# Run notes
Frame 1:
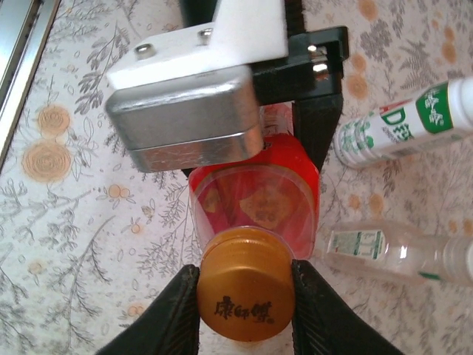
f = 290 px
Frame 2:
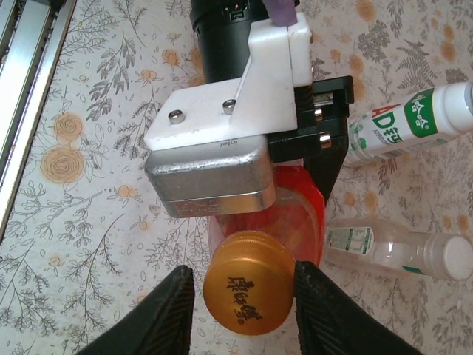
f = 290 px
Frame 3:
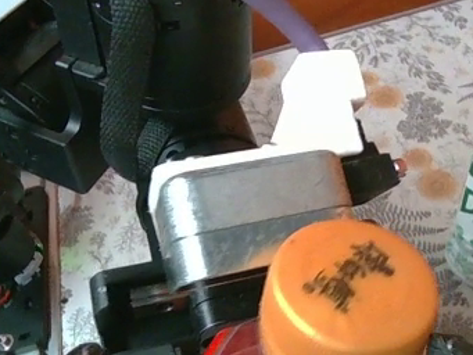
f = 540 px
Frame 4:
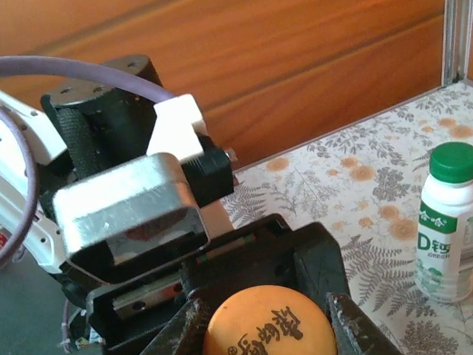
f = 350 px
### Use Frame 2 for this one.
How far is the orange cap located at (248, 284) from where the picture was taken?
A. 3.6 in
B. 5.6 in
A. 3.6 in

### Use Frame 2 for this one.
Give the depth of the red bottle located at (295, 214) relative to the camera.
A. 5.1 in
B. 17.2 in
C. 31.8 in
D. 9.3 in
A. 5.1 in

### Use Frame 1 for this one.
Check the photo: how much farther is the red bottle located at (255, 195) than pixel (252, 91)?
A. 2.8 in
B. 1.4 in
B. 1.4 in

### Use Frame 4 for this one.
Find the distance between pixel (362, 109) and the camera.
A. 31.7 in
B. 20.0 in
A. 31.7 in

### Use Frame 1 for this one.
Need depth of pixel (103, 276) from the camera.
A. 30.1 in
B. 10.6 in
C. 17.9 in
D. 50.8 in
B. 10.6 in

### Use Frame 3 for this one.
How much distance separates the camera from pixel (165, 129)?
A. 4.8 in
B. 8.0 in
B. 8.0 in

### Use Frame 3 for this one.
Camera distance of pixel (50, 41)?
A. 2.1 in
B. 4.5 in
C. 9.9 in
C. 9.9 in

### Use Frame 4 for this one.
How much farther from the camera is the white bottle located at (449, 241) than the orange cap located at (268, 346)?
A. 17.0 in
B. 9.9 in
B. 9.9 in

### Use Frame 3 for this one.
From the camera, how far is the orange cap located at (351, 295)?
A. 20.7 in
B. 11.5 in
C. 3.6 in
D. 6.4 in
C. 3.6 in

